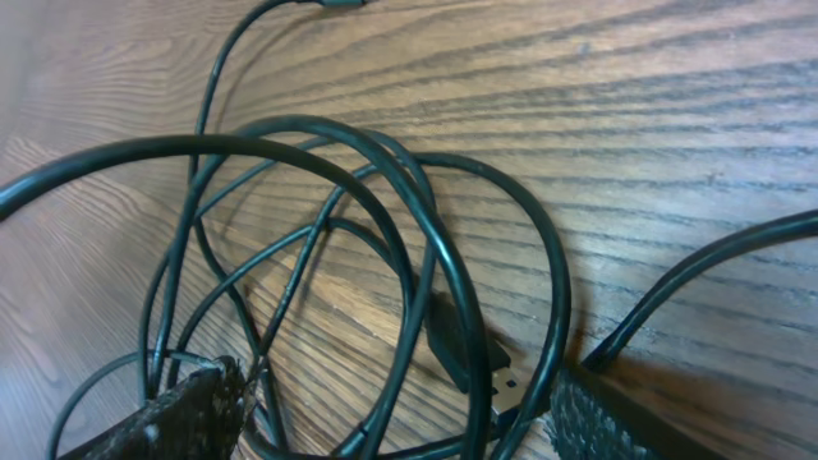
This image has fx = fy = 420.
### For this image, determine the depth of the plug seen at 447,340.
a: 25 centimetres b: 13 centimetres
b

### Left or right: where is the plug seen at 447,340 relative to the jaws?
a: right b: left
a

